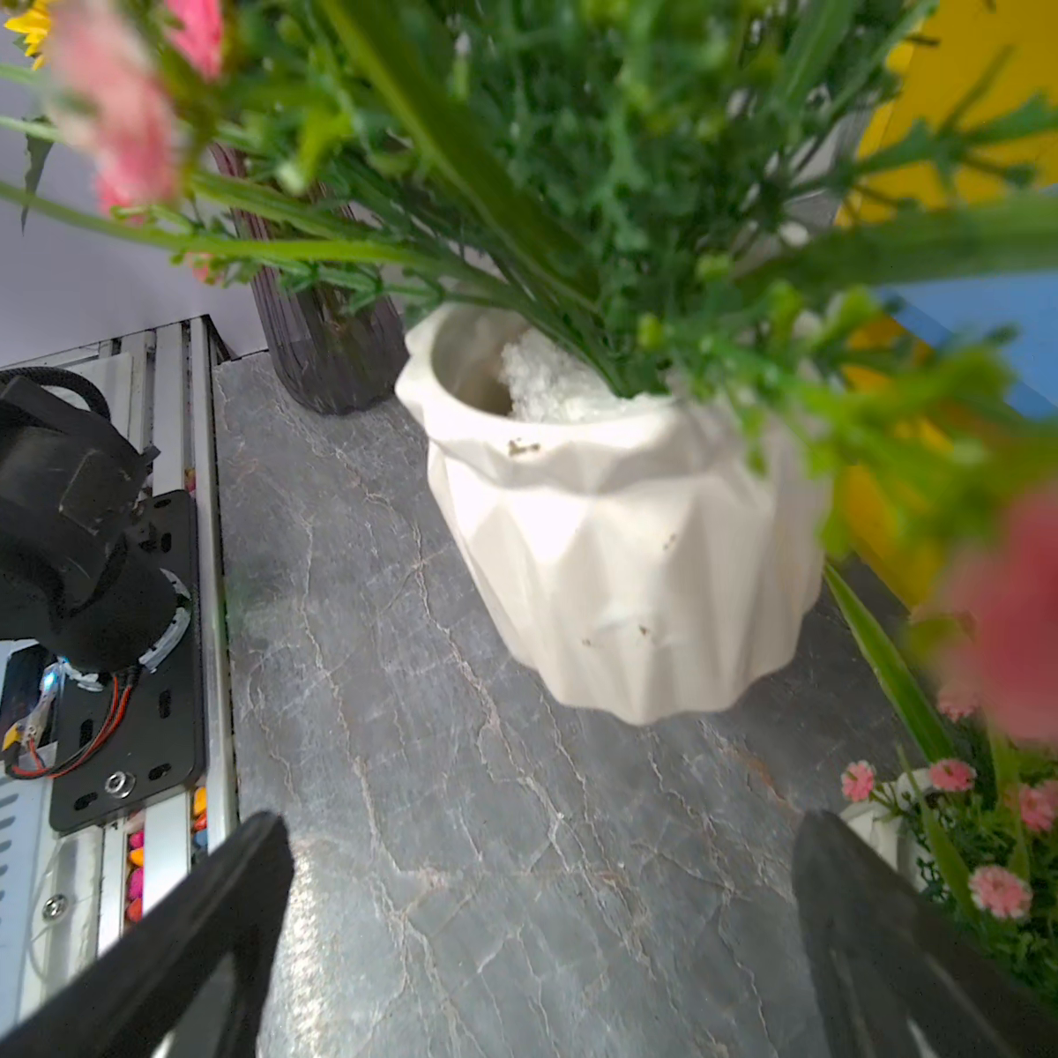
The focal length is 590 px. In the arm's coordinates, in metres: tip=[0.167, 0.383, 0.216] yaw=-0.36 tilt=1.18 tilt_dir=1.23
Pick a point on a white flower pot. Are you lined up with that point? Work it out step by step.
White flower pot: at (645, 560)
Going straight down, the gripper lands at: (563, 982)
Error right in the picture ≈ 0.020 m
Error up in the picture ≈ 0.043 m
Picture right, in the arm's axes = (cos(yaw), sin(yaw)) = (cos(-0.36), sin(-0.36)) = (0.936, -0.352)
Picture up, in the arm's axes = (-sin(yaw), cos(yaw)) = (0.352, 0.936)
Move = error right * picture right + error up * picture up = 0.020 * (0.936, -0.352) + 0.043 * (0.352, 0.936) = (0.034, 0.033) m
Goal = tip + move = (0.167, 0.383) + (0.034, 0.033) = (0.201, 0.416) m
Distance to move = sqrt(0.034^2 + 0.033^2) = 0.047 m
Lined up (within 0.02 m)? 0.047 >= 0.02, so no
